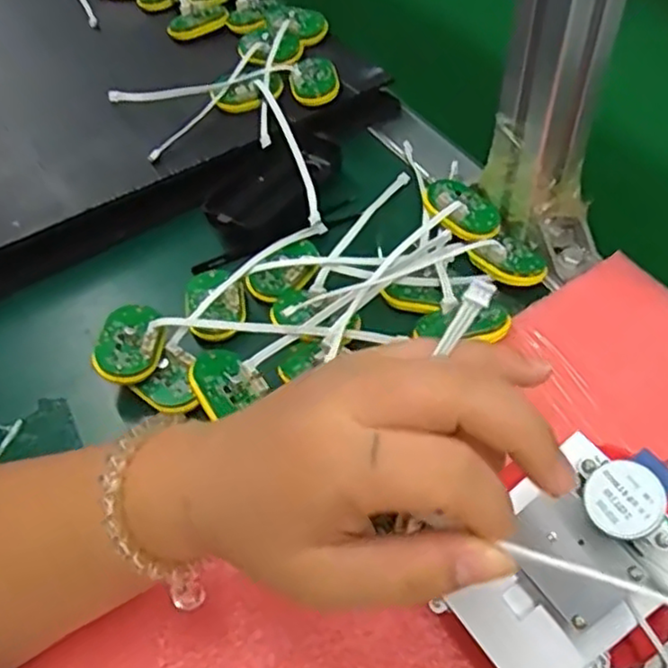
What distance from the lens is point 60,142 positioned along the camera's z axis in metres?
0.497

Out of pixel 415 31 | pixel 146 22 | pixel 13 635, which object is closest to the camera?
pixel 13 635

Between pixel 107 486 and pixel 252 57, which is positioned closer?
pixel 107 486

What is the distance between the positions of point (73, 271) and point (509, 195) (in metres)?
0.296

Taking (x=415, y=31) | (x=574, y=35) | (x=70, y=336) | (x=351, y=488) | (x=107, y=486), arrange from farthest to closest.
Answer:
(x=415, y=31)
(x=70, y=336)
(x=574, y=35)
(x=107, y=486)
(x=351, y=488)

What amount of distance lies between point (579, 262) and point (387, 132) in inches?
7.79

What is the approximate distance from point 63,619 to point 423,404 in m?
0.200

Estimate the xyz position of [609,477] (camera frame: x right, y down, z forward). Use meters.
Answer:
(0.085, 0.044, 0.209)

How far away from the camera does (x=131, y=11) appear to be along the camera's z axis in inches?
24.80

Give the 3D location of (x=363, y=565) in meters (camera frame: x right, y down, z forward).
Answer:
(0.008, 0.064, 0.188)

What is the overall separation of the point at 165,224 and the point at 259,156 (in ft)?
0.273

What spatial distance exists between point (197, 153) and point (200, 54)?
0.410 feet

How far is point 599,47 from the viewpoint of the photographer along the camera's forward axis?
352 millimetres

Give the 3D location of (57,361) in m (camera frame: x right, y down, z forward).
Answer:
(-0.169, 0.017, 0.415)

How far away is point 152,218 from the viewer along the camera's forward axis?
1.570ft

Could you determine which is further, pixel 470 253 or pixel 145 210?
pixel 145 210

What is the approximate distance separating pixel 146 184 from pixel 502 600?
1.158ft

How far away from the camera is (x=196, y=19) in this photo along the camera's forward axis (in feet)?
1.916

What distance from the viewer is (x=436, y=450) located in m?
0.172

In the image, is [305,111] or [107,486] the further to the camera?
[305,111]

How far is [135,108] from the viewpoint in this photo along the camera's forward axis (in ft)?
1.660

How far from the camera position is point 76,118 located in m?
0.502

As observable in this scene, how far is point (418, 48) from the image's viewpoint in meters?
2.262
